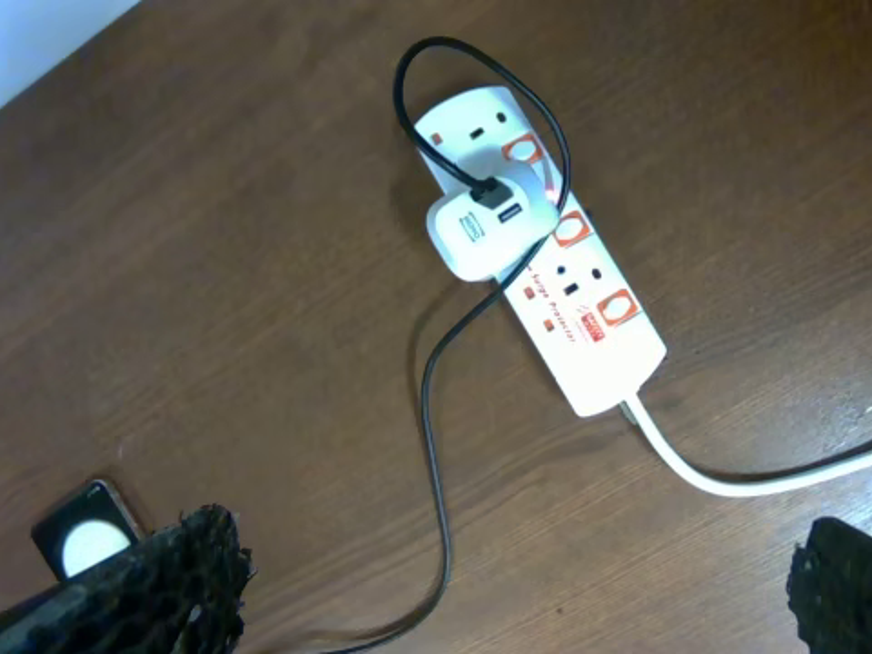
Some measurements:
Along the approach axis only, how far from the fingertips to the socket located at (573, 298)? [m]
0.251
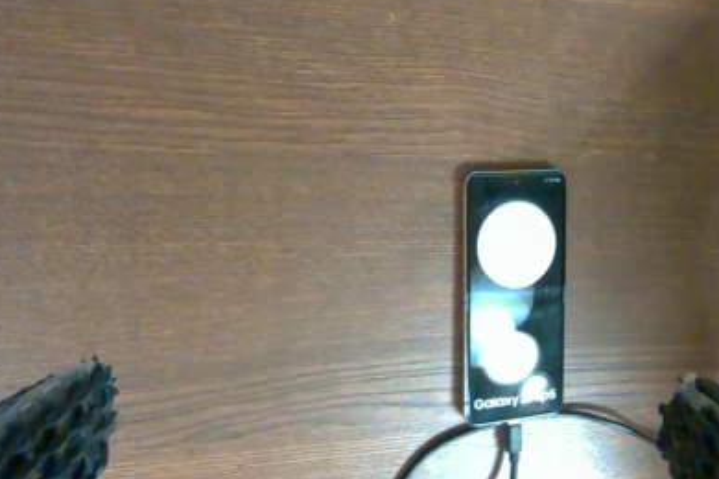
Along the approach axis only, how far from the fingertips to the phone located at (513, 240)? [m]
0.261
